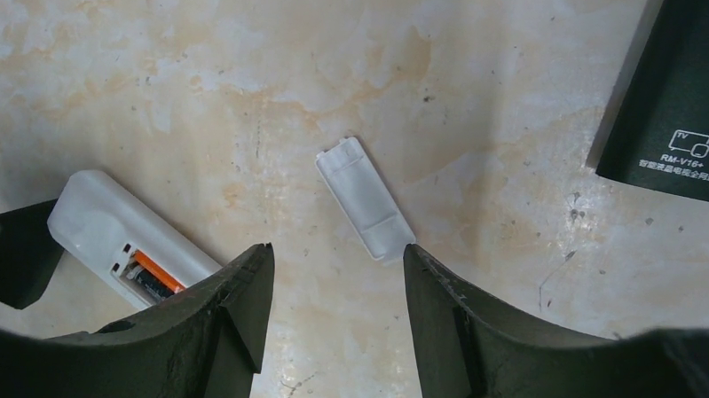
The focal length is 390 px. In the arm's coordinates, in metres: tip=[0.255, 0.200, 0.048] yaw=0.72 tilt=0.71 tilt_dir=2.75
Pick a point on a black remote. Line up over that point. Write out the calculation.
Black remote: at (662, 98)
Where the gripper would land: (363, 225)
Offset right in the image ≈ 0.102 m
Offset up in the image ≈ 0.059 m
Image right, in the arm's axes = (cos(yaw), sin(yaw)) = (cos(0.72), sin(0.72)) = (0.752, 0.659)
Image up, in the arm's axes = (-sin(yaw), cos(yaw)) = (-0.659, 0.752)
Move = offset right · image right + offset up · image up = 0.102 · (0.752, 0.659) + 0.059 · (-0.659, 0.752) = (0.038, 0.112) m
New position = tip + move = (0.255, 0.200) + (0.038, 0.112) = (0.293, 0.312) m
Distance to move = √(0.038² + 0.112²) = 0.118 m
Lined up to begin with (within 0.02 m)? 0.118 ≥ 0.02, so no
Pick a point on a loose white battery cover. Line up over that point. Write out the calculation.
Loose white battery cover: at (365, 200)
Where the gripper would land: (363, 225)
Offset right in the image ≈ 0.001 m
Offset up in the image ≈ 0.013 m
Image right, in the arm's axes = (cos(yaw), sin(yaw)) = (cos(0.72), sin(0.72)) = (0.752, 0.659)
Image up, in the arm's axes = (-sin(yaw), cos(yaw)) = (-0.659, 0.752)
Move = offset right · image right + offset up · image up = 0.001 · (0.752, 0.659) + 0.013 · (-0.659, 0.752) = (-0.008, 0.010) m
New position = tip + move = (0.255, 0.200) + (-0.008, 0.010) = (0.247, 0.210) m
Distance to move = √((-0.008)² + 0.010²) = 0.013 m
Lined up to begin with (within 0.02 m)? 0.013 < 0.02, so yes
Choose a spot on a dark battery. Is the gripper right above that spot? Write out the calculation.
Dark battery: at (150, 287)
Where the gripper would land: (363, 225)
Offset right in the image ≈ -0.120 m
Offset up in the image ≈ -0.045 m
Image right, in the arm's axes = (cos(yaw), sin(yaw)) = (cos(0.72), sin(0.72)) = (0.752, 0.659)
Image up, in the arm's axes = (-sin(yaw), cos(yaw)) = (-0.659, 0.752)
Move = offset right · image right + offset up · image up = -0.120 · (0.752, 0.659) + (-0.045) · (-0.659, 0.752) = (-0.061, -0.113) m
New position = tip + move = (0.255, 0.200) + (-0.061, -0.113) = (0.194, 0.087) m
Distance to move = √((-0.061)² + (-0.113)²) = 0.128 m
Lined up (within 0.02 m)? 0.128 ≥ 0.02, so no
